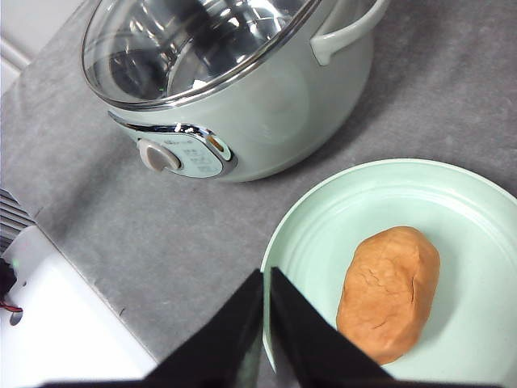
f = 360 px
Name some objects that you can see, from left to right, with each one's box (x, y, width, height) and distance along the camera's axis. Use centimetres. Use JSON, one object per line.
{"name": "clear glass lid", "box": [82, 0, 236, 105], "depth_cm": 37.6}
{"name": "light green plate", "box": [262, 159, 255, 228], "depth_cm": 23.9}
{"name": "orange-brown bread roll", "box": [337, 226, 102, 138], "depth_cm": 22.1}

